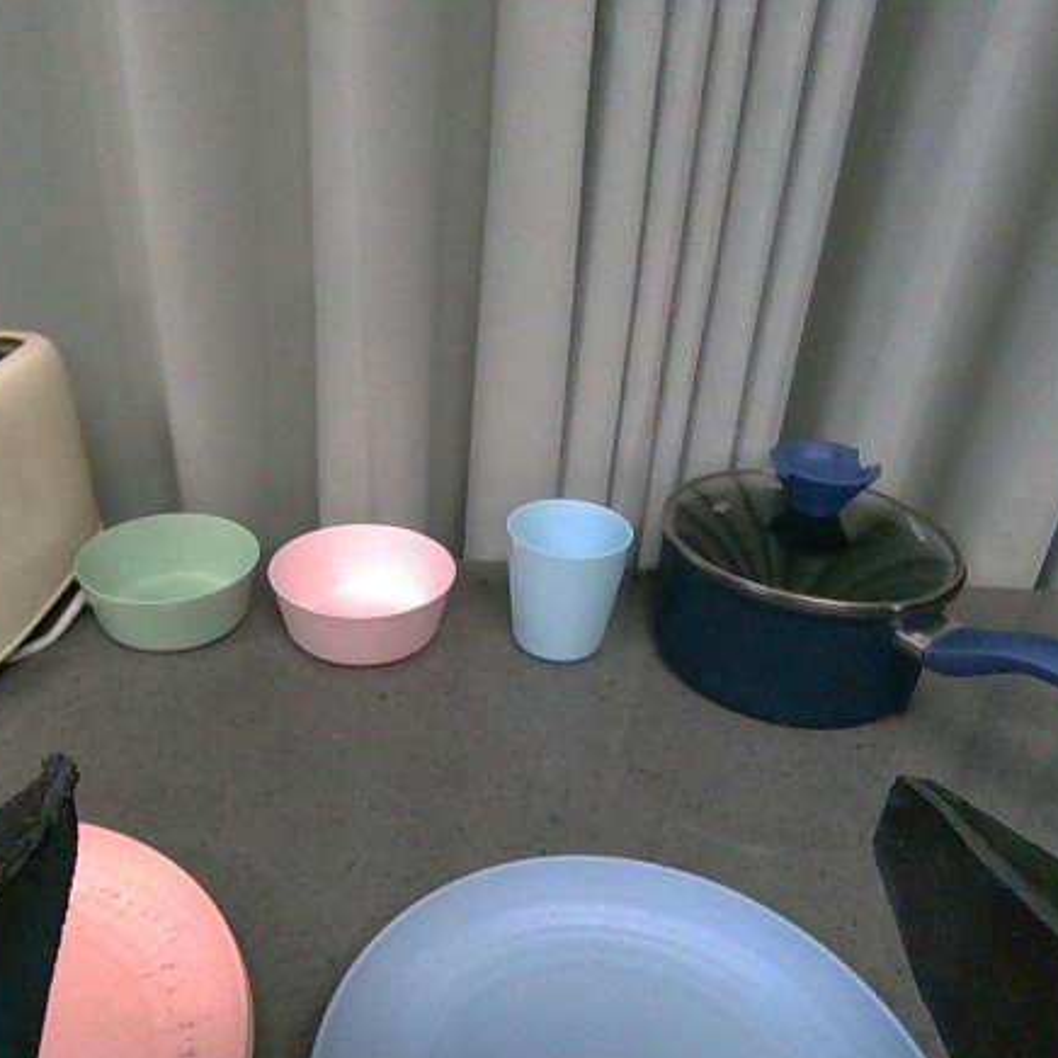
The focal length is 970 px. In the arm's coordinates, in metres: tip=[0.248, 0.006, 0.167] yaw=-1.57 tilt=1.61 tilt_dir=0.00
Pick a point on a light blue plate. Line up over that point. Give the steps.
Light blue plate: at (561, 1005)
Where the gripper would land: below the picture
Gap right in the picture ~ 0.052 m
Gap up in the picture ~ 0.184 m
Picture right, in the arm's axes = (cos(yaw), sin(yaw)) = (cos(-1.57), sin(-1.57)) = (0.001, -1.000)
Picture up, in the arm's axes = (-sin(yaw), cos(yaw)) = (1.000, 0.001)
Move = gap right * picture right + gap up * picture up = 0.052 * (0.001, -1.000) + 0.184 * (1.000, 0.001) = (0.184, -0.052) m
Target = tip + move = (0.248, 0.006) + (0.184, -0.052) = (0.432, -0.046) m
Distance to move = sqrt(0.184**2 + (-0.052)**2) = 0.191 m
Lined up before moving (within 0.02 m)? 0.191 >= 0.02, so no
